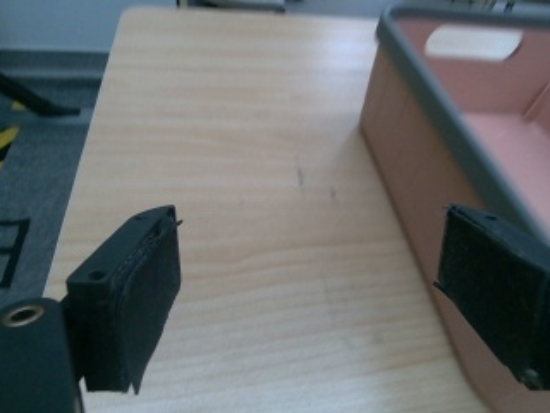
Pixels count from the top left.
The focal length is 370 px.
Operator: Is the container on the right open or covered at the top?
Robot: It is open at the top.
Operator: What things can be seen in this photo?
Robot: A wooden tabletop, a pink bin with a grey rim, black gripper fingers and a dark floor
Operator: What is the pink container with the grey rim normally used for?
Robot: Holding or storing things
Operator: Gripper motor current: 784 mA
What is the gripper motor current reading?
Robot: 784 mA
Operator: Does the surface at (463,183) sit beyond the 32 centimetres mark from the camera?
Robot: nope
